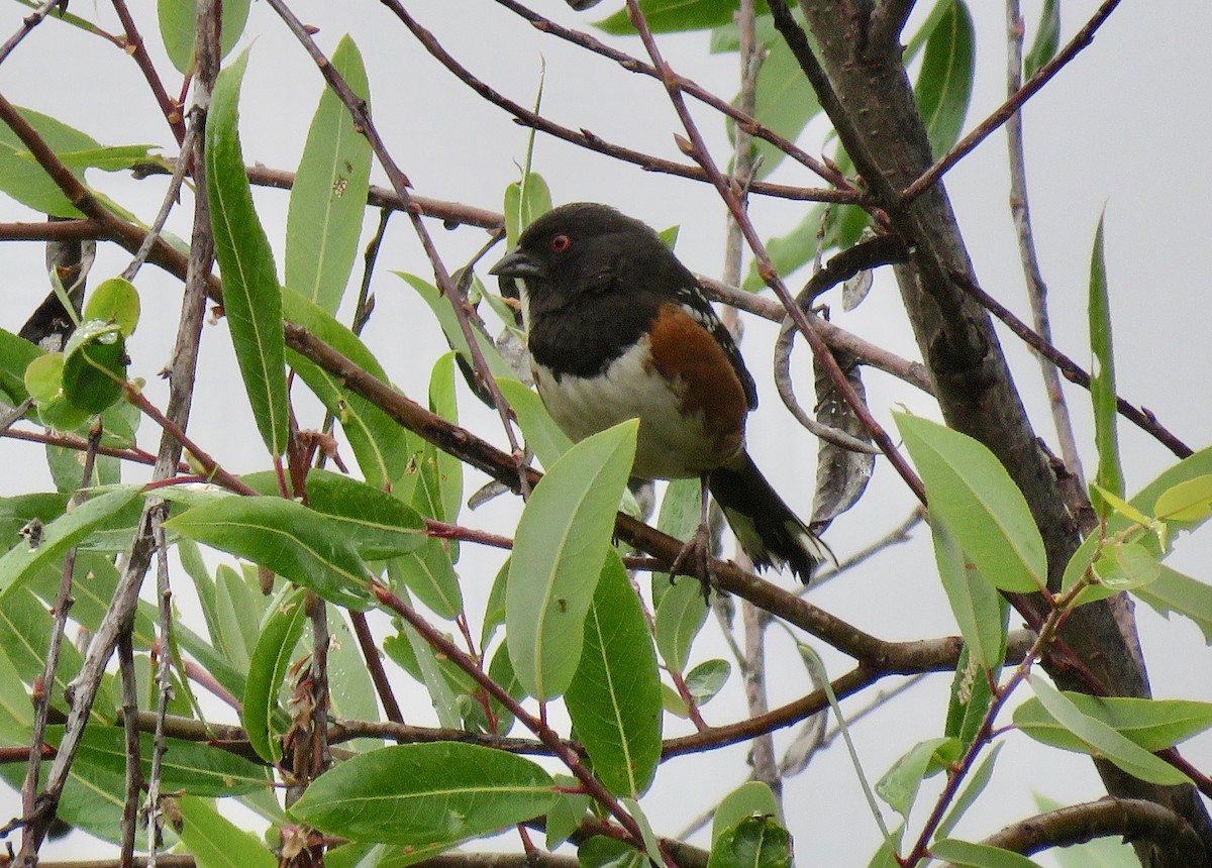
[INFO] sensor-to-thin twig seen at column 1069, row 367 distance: 62.3 centimeters
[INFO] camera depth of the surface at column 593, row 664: 51.3 centimeters
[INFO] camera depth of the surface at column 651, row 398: 80.7 centimeters
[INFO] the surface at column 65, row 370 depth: 48.4 centimeters
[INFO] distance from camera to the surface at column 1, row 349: 54.5 centimeters
